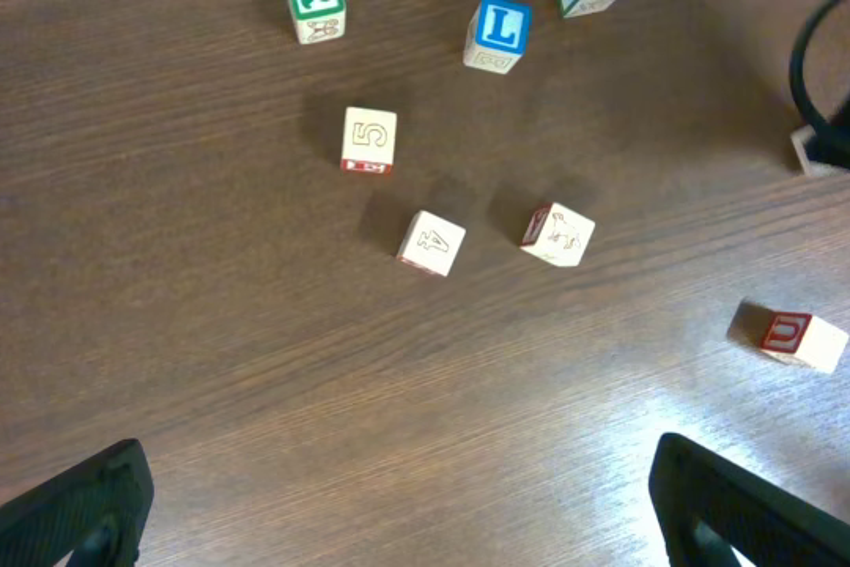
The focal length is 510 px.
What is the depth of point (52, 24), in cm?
30.4
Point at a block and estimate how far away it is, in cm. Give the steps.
Pixel: (432, 241)
Edges: (406, 233), (455, 254)
Apparent size = sqrt((455 - 406)^2 + (254 - 233)^2) = 53 px
Real size ≈ 3.2 cm
Distance from the camera = focal length * real size / apparent size = 510 * 3.2 / 53 = 30.8 cm
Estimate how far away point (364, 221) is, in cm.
32.8
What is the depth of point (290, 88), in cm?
32.2
